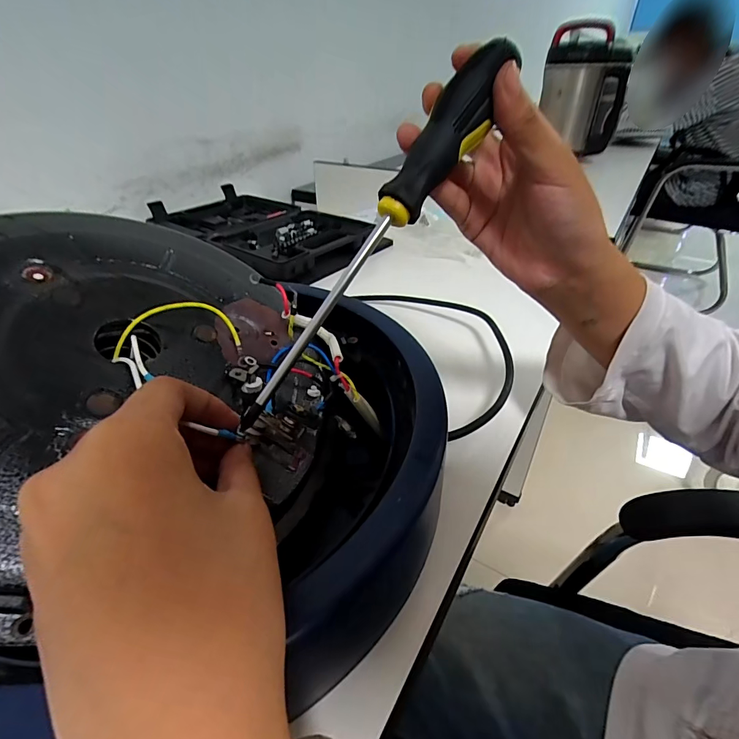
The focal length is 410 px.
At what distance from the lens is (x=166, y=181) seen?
0.723 metres

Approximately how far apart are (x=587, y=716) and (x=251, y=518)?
1.237 ft

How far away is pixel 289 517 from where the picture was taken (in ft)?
0.761

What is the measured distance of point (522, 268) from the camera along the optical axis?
245mm

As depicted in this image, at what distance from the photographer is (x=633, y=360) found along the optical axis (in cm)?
27.7

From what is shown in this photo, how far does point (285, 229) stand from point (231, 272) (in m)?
0.390

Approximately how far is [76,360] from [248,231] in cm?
47.4

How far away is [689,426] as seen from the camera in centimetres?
29.6

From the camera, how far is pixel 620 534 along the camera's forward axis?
17.44 inches

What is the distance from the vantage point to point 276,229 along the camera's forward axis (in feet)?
2.143

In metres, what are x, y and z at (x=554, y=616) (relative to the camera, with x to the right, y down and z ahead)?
(0.187, 0.250, 0.412)

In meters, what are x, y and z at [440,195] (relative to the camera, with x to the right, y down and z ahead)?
(0.039, -0.096, 0.226)

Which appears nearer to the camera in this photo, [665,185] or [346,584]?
[346,584]

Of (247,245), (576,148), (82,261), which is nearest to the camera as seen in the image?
(82,261)

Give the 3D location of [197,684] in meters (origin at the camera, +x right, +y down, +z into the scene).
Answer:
(-0.038, 0.070, 0.090)

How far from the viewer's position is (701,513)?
0.388 meters

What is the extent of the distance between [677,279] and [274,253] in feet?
8.085

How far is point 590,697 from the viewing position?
34.1cm

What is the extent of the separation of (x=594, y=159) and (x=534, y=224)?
1.191 m

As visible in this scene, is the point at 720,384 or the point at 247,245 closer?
the point at 720,384

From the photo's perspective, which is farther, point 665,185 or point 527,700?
point 665,185

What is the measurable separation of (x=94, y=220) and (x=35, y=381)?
13.5cm

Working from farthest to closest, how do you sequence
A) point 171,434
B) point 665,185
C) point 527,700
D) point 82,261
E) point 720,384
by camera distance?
point 665,185 → point 527,700 → point 720,384 → point 82,261 → point 171,434
